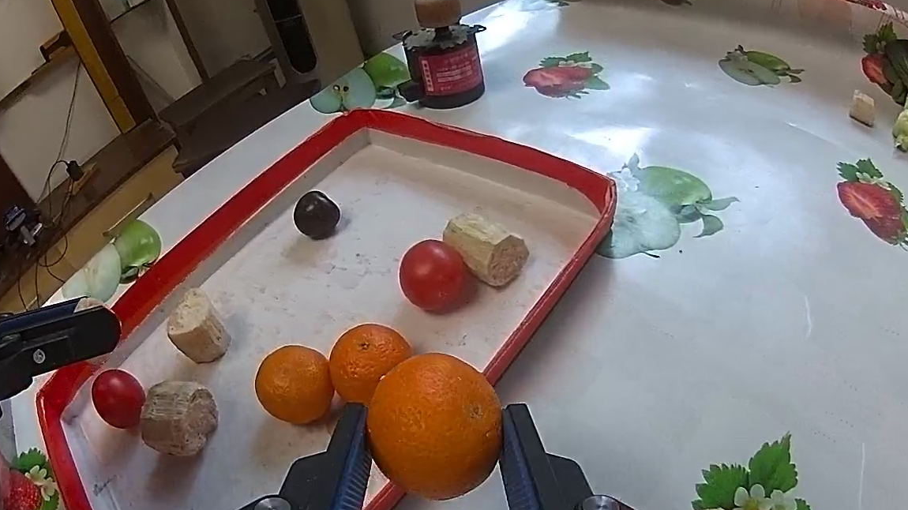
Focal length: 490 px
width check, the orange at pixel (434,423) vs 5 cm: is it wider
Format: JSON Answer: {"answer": false}
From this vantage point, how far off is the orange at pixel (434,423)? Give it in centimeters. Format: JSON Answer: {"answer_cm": 10.4}
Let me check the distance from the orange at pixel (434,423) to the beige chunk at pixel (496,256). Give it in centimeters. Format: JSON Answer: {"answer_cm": 13.0}
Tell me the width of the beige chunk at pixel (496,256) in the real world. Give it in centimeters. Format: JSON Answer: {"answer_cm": 2.4}
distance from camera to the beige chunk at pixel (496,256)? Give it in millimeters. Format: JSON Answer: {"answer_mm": 223}
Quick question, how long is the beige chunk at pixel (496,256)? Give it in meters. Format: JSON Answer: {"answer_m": 0.042}
